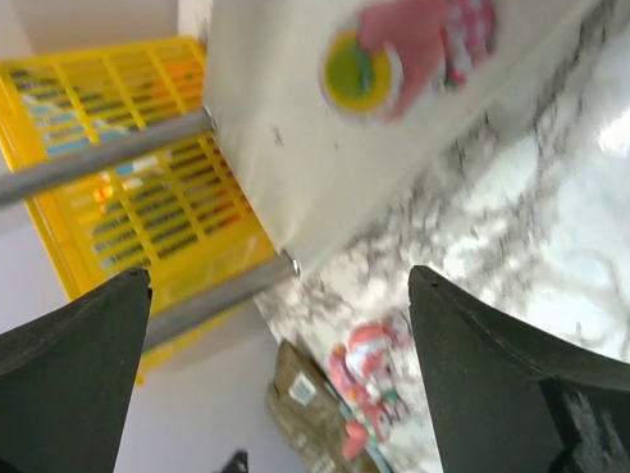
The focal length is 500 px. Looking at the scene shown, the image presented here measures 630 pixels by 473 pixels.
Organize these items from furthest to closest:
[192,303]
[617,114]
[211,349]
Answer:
[211,349] > [192,303] > [617,114]

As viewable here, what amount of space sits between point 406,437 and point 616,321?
36.1 centimetres

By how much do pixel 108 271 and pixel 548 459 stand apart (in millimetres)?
421

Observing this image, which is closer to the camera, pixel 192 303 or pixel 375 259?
pixel 192 303

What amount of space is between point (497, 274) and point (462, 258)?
2.9 cm

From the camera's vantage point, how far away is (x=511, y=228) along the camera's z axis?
299 mm

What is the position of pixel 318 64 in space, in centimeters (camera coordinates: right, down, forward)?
(0.2, -9.5, 27.5)

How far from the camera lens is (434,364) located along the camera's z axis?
0.12 m

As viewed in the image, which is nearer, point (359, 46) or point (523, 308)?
point (359, 46)

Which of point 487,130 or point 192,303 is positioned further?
point 192,303

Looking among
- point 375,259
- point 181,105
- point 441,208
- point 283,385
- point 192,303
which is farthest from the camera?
point 283,385

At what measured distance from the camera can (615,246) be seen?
24.6 cm

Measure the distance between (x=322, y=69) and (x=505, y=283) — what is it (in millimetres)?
176

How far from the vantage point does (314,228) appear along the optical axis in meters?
0.38

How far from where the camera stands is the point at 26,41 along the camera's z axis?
0.55 m

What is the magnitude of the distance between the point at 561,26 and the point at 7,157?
1.443ft

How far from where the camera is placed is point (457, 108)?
0.20 m

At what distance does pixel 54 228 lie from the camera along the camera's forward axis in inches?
16.62

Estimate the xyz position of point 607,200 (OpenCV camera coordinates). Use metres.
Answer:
(0.137, -0.017, 0.238)

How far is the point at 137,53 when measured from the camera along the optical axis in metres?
0.54

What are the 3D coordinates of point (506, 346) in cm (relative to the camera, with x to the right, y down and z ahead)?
(3.3, 1.9, 8.7)

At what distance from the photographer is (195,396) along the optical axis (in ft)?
2.79

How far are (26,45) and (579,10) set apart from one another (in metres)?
0.59
